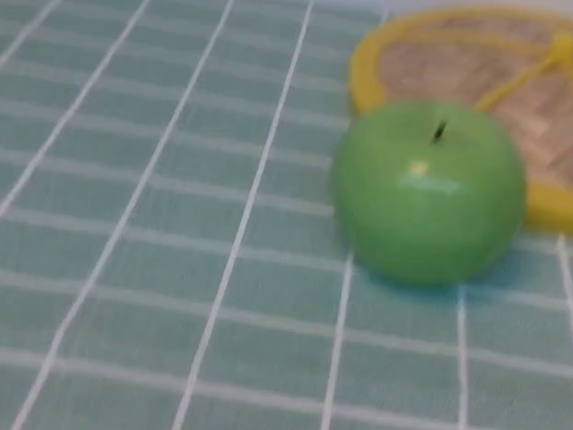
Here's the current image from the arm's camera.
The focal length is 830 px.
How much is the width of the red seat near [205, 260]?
I can't tell, because I don't see any red seat.
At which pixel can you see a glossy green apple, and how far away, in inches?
[429, 189], 11.8 inches
